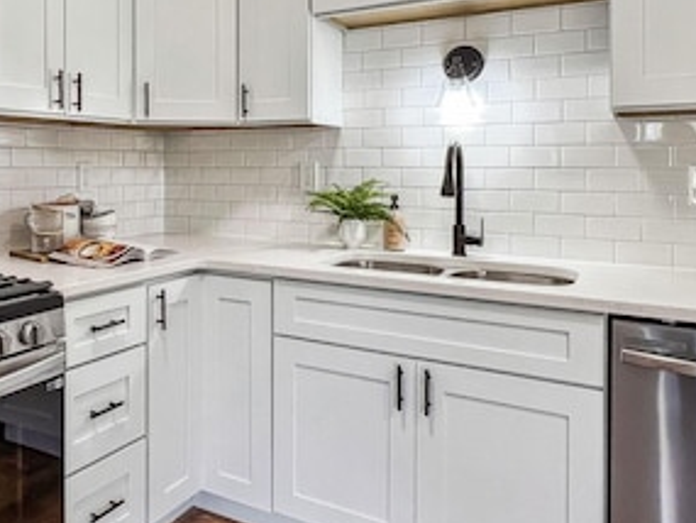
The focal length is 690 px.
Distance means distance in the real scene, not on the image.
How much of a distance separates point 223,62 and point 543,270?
1.44 metres

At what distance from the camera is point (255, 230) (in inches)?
125

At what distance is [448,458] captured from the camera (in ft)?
7.37

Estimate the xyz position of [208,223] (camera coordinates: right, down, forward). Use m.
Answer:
(-0.69, -0.19, 3.25)

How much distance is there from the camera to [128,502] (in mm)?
2207

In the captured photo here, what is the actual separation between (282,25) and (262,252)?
36.0 inches

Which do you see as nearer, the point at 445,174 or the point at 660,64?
the point at 660,64

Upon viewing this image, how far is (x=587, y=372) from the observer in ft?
6.73

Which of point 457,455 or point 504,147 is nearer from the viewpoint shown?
point 457,455

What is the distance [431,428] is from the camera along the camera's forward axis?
2254 mm

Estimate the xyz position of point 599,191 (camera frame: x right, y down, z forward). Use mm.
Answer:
(850, -265, 2635)

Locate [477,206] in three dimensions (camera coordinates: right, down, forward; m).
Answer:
(0.47, -0.23, 2.78)

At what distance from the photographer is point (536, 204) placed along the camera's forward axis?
8.91ft

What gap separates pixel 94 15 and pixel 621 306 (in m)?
1.95

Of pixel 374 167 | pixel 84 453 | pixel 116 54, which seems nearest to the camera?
pixel 84 453

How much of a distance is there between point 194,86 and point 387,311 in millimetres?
1226

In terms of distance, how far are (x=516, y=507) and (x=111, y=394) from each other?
1.23m

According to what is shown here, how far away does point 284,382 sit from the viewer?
244 centimetres

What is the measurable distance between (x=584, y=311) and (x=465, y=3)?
1.20 metres

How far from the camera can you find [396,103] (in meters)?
2.87

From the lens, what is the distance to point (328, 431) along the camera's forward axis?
2.40 m

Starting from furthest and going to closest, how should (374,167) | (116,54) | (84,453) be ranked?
(374,167) > (116,54) > (84,453)
